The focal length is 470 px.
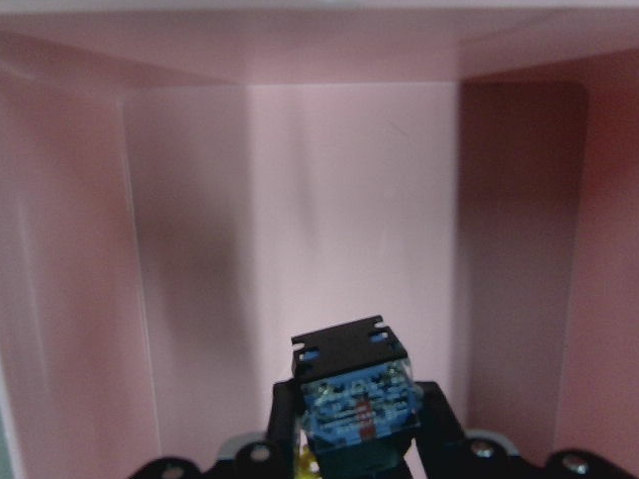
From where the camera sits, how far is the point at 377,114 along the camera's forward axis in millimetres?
236

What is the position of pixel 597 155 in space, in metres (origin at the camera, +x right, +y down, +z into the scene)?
(0.140, -0.043, 0.235)

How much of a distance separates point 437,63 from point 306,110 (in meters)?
0.069

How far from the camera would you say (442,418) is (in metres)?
0.130

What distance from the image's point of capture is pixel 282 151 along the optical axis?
238 millimetres

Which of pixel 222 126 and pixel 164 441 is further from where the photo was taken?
pixel 164 441

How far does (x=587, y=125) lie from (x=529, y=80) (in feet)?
0.132

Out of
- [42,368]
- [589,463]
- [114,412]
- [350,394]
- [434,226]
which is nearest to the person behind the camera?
[589,463]

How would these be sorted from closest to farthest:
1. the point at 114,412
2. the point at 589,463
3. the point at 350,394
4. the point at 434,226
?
the point at 589,463 → the point at 350,394 → the point at 114,412 → the point at 434,226

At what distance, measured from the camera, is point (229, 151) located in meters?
0.237

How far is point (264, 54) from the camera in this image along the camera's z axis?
17.1cm

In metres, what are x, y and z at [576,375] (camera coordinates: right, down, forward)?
(0.140, 0.074, 0.254)

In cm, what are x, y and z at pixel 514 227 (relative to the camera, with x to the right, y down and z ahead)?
(10.4, -0.6, 25.2)

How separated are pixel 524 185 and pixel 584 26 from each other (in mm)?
105

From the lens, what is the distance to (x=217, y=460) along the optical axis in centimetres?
11.6

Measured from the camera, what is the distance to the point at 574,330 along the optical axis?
0.838 feet

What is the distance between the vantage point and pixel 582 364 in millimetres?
250

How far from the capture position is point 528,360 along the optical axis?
0.267m

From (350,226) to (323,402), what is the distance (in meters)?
0.125

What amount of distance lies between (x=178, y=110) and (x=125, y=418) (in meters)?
0.151

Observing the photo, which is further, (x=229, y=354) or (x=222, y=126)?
(x=229, y=354)

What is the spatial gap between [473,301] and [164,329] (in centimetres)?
16.9

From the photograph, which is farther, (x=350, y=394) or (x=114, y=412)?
(x=114, y=412)
